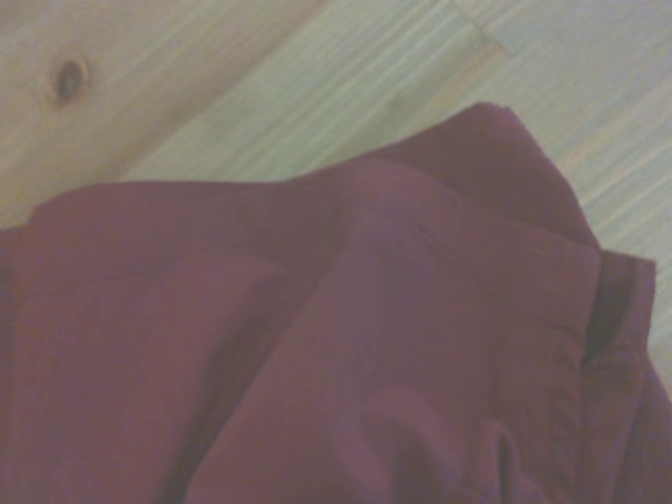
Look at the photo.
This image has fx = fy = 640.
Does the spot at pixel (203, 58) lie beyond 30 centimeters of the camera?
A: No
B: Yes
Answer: A
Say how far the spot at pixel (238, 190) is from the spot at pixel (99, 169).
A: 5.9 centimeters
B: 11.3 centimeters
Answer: A
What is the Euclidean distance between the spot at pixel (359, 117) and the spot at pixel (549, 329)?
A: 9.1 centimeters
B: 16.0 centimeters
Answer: A
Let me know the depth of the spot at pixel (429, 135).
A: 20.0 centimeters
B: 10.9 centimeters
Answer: A
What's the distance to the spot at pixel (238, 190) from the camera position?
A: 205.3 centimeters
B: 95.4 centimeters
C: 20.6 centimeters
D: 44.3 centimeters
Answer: C
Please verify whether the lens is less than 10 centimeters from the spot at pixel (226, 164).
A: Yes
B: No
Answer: B
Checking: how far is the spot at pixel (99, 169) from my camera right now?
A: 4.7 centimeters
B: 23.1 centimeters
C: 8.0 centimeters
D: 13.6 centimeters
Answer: B
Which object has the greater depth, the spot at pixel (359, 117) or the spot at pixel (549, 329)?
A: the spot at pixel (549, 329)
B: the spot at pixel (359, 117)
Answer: B
